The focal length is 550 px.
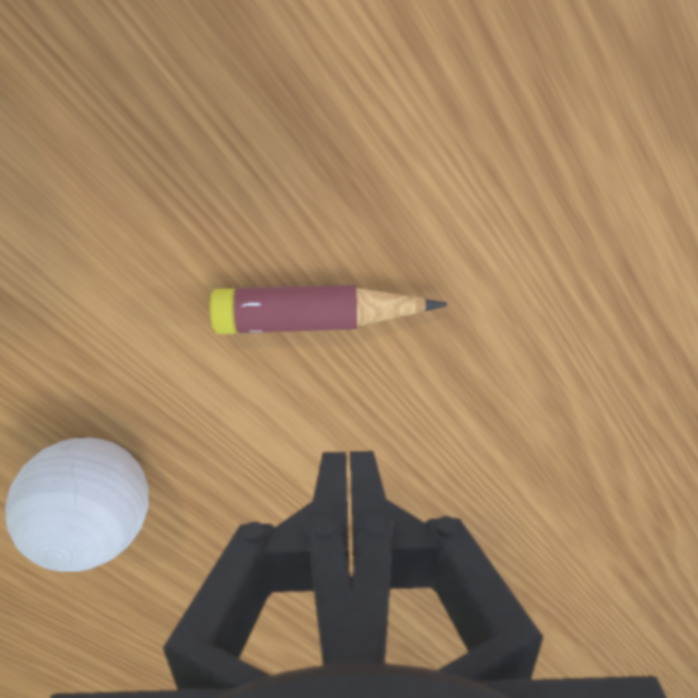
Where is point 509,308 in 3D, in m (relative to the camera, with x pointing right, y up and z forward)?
(0.068, 0.017, 0.233)

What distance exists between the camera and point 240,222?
0.209m

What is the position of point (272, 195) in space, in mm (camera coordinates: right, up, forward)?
(-28, 57, 204)

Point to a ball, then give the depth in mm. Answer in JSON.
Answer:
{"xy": [76, 504], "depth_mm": 218}

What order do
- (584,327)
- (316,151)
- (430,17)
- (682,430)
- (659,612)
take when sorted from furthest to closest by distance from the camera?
(659,612), (682,430), (584,327), (316,151), (430,17)

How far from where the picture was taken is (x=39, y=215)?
20.4 centimetres

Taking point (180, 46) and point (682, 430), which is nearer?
point (180, 46)

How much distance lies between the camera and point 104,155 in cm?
19.4

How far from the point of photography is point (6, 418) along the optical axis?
0.829 ft

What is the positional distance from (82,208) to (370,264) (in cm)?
11.0

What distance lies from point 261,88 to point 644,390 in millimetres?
213

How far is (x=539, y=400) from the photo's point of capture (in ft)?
0.853

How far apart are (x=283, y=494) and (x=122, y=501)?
84mm

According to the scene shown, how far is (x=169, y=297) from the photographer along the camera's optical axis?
0.224 metres

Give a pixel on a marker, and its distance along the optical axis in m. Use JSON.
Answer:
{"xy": [308, 308], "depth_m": 0.210}

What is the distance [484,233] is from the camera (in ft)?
0.705

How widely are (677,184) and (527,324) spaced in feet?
0.248

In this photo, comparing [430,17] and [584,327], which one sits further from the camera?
[584,327]

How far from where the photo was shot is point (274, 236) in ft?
0.696
